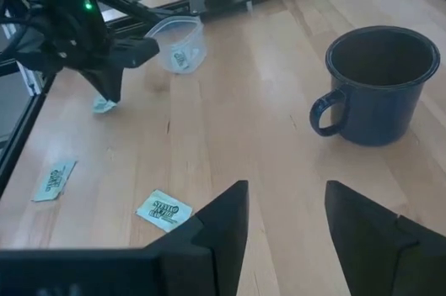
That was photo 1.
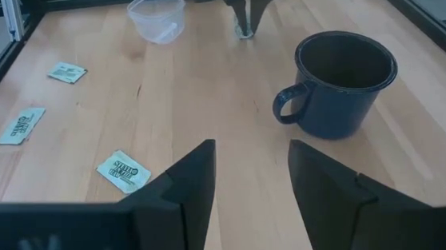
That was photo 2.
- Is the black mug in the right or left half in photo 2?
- right
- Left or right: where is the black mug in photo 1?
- right
